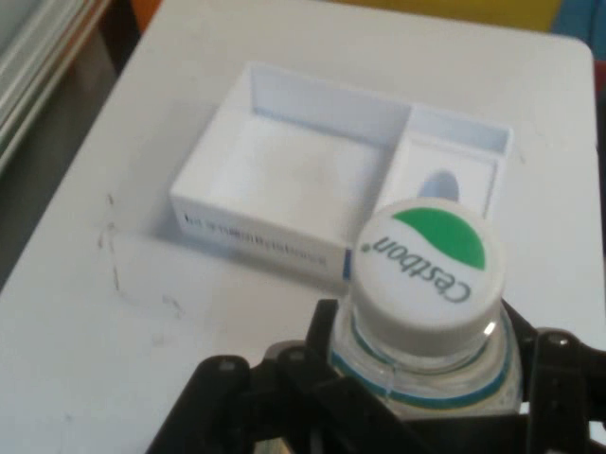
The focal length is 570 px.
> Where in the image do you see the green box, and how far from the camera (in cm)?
I can't spot any green box.
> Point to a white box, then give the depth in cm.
(312, 171), 66 cm
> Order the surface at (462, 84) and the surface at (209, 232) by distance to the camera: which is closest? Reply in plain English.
That's the surface at (209, 232).
